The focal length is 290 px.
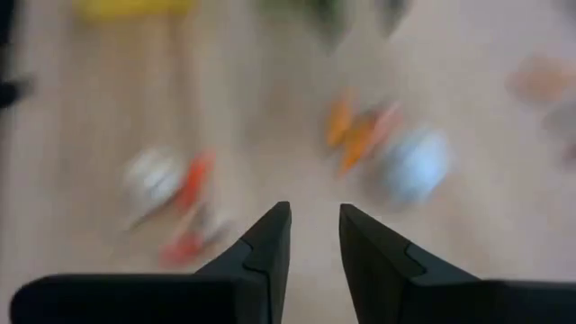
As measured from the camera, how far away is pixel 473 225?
0.272m

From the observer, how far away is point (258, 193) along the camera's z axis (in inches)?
10.54

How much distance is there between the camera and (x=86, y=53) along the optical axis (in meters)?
0.319

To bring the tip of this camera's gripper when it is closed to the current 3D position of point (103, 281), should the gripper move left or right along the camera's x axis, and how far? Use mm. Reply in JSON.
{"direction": "left", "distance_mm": 33}

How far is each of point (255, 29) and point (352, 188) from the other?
0.228 m

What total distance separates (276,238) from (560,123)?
1.359ft

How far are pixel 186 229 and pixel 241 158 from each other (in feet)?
0.265

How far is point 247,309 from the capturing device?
4.1 centimetres

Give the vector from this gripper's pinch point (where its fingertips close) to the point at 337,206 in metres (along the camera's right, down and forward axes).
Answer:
(0.034, 0.021, 0.160)

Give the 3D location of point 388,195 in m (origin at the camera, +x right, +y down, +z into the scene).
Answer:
(0.094, 0.030, 0.278)

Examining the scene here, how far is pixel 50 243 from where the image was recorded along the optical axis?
0.235 metres

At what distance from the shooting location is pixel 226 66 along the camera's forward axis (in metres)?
0.328

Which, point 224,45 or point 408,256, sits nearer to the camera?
point 408,256

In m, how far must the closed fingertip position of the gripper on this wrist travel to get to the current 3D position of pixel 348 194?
0.172

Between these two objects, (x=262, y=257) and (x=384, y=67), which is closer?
(x=262, y=257)

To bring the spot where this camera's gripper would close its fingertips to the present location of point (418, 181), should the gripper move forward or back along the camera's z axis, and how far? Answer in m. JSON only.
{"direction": "forward", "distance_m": 0.136}

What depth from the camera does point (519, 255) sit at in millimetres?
264

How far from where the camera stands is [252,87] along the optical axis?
0.318 metres

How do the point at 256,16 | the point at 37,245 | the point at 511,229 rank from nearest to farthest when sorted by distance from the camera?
the point at 37,245 → the point at 511,229 → the point at 256,16

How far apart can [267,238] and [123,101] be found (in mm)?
290

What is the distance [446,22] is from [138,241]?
1.481 feet

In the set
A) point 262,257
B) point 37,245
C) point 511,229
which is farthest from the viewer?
point 511,229

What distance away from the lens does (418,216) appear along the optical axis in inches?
10.69

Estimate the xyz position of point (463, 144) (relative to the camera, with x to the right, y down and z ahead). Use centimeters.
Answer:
(18.6, -2.1, 31.0)

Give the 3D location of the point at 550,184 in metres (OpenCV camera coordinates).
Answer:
(0.269, 0.021, 0.299)

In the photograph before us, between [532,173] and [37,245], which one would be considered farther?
[532,173]

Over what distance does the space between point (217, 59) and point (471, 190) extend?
0.993ft
